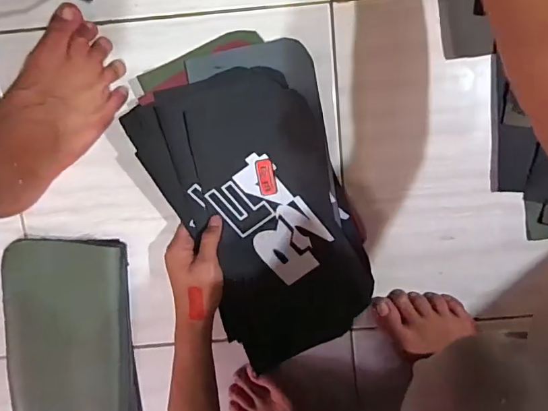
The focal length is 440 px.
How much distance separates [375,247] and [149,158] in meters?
0.29

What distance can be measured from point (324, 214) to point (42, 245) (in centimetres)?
35.8

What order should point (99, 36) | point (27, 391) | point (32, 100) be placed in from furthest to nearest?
point (27, 391) > point (99, 36) > point (32, 100)

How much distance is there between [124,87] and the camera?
0.52 meters

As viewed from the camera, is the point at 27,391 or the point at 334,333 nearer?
the point at 334,333

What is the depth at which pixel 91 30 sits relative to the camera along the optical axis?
19.75 inches

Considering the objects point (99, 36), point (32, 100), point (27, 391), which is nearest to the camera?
point (32, 100)

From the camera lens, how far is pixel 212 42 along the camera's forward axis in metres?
0.51

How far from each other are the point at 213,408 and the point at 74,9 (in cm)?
46.9

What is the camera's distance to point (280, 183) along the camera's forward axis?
53.2 cm

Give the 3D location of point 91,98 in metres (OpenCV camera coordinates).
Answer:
(-0.207, -0.121, 0.502)

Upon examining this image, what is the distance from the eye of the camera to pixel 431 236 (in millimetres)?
547

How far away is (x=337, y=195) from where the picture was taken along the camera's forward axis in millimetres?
526

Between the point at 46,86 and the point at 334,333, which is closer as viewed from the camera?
the point at 46,86

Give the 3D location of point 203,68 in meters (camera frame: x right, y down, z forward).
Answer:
(-0.081, -0.158, 0.508)

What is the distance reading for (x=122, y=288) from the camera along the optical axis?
1.851ft

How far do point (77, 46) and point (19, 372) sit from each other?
42.6 cm

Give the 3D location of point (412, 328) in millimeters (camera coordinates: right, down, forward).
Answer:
(171, 151, 541)

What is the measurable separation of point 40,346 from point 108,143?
290mm

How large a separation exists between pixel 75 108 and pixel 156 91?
3.55 inches

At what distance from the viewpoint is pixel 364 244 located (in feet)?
1.76

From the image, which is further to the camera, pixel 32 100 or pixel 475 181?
pixel 475 181

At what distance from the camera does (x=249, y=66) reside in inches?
19.93
